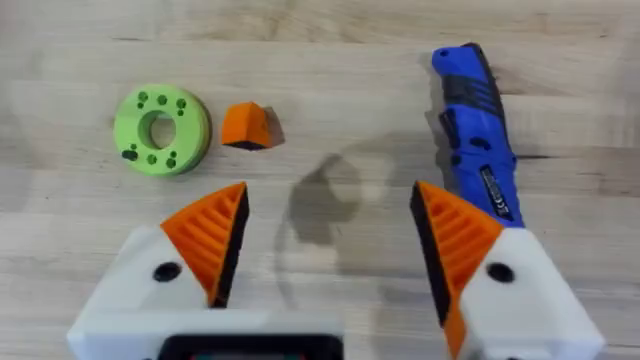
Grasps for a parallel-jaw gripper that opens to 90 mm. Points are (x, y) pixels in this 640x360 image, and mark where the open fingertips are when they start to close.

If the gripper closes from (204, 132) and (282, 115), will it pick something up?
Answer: Yes

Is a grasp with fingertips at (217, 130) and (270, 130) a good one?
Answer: Yes

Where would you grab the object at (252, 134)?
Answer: [[218, 128], [268, 120]]

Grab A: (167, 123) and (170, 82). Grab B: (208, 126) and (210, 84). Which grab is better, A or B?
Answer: A

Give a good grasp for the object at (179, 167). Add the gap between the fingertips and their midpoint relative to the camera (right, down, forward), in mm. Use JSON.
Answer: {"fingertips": [[167, 129], [178, 78]], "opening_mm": 52, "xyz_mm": [-151, -71, 364]}

